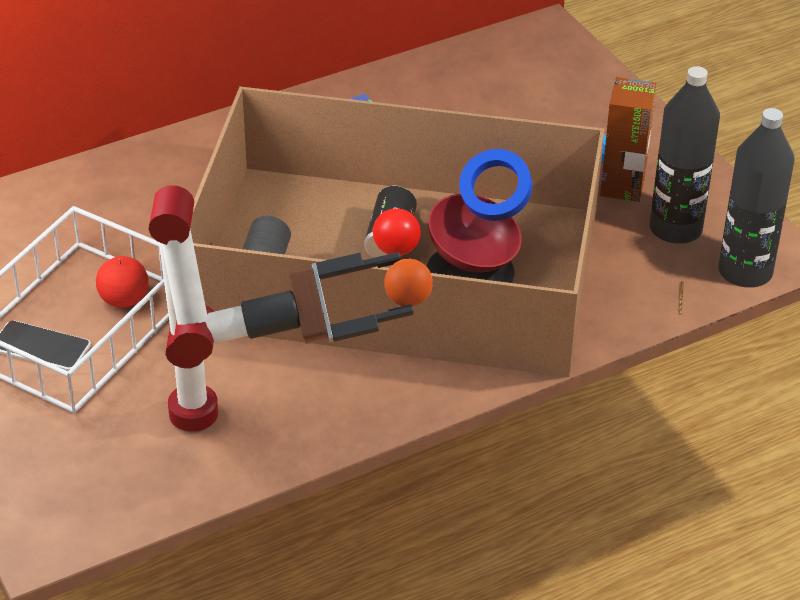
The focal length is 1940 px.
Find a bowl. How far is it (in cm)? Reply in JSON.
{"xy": [472, 236], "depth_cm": 313.4}
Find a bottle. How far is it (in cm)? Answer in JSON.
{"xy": [757, 204], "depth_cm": 297.5}
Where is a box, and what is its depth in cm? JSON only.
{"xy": [627, 139], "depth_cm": 316.3}
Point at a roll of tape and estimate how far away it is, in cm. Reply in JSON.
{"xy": [489, 162], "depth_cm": 311.1}
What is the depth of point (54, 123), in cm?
326.2
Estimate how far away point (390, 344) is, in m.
2.96
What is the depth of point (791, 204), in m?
4.23
